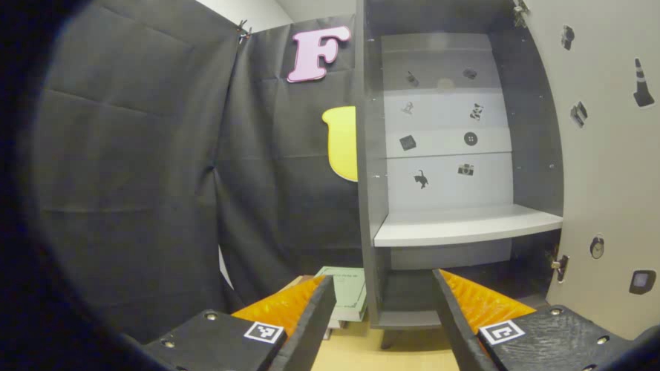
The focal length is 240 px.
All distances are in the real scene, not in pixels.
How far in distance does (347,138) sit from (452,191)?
472 mm

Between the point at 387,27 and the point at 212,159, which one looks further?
the point at 212,159

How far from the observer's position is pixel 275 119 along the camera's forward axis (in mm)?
1015

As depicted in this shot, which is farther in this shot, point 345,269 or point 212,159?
point 212,159

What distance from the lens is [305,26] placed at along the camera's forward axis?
101.2cm

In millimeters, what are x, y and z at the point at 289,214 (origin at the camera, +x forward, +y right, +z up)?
(1011, -179, -141)

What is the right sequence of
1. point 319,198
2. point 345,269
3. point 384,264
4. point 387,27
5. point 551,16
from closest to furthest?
1. point 551,16
2. point 384,264
3. point 387,27
4. point 345,269
5. point 319,198

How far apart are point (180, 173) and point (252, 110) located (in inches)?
18.83

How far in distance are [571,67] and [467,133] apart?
1.329 feet

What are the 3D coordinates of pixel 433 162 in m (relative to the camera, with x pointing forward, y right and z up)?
(0.622, 0.294, 0.072)

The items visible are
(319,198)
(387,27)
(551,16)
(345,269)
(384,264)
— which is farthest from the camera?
(319,198)

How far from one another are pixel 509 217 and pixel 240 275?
121.1cm

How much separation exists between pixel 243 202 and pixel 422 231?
871 mm

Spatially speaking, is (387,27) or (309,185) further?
(309,185)

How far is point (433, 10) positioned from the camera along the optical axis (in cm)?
42.4

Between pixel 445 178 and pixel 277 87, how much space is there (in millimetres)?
871

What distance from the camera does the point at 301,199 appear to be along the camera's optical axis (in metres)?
0.989

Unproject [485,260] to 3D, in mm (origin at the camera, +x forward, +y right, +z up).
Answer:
(571, 447, -279)

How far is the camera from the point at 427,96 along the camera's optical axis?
61.6 centimetres

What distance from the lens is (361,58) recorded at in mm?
365

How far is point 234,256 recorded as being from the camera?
1.105m

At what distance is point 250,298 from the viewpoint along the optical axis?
3.698 ft

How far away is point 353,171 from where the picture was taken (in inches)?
35.38
